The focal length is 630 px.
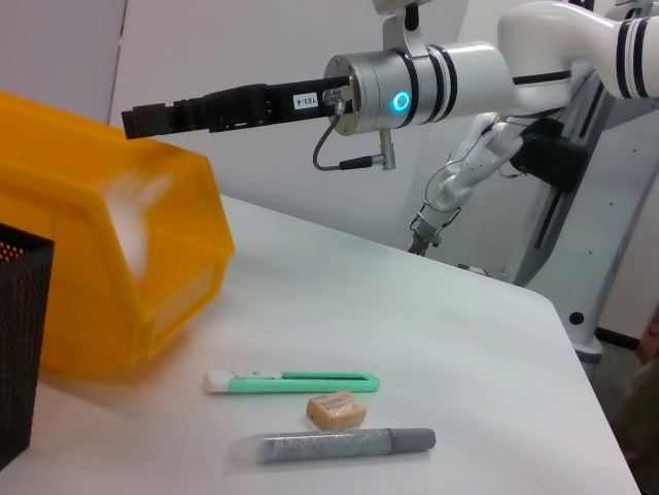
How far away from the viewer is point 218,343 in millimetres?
449

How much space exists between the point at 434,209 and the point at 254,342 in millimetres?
1629

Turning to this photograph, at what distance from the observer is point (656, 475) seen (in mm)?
1378

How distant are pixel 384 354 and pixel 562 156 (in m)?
1.586

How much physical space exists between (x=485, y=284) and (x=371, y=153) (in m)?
0.218

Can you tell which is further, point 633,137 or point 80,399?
point 633,137

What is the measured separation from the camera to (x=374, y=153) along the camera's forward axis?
0.799m

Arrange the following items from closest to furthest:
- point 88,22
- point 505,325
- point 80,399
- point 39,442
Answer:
1. point 39,442
2. point 80,399
3. point 505,325
4. point 88,22

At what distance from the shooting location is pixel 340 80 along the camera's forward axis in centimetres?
44.6

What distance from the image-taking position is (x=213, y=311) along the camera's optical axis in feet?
1.613

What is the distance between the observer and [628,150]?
72.95 inches

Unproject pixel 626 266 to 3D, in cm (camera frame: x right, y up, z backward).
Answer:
(128.6, -7.0, -268.3)

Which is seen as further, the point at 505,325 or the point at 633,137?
the point at 633,137

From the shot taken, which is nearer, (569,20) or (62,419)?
(62,419)

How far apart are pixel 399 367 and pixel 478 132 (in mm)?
1628

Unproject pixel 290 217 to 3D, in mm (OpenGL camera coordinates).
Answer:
(-40, 41, -782)

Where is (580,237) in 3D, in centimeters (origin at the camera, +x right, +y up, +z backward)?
(79.4, 3.8, -195.2)

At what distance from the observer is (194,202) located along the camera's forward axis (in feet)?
1.469

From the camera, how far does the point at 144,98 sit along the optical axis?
83.0cm

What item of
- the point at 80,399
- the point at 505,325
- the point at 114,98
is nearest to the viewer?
the point at 80,399

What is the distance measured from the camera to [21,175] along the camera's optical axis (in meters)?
0.323

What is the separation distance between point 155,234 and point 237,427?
16.3 centimetres

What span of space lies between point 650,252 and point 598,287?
838mm
